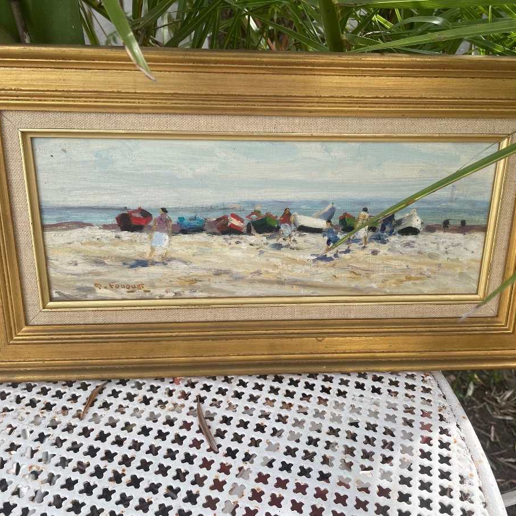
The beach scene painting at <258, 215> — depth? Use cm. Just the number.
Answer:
39.9
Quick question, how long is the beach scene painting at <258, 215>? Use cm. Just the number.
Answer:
30.0
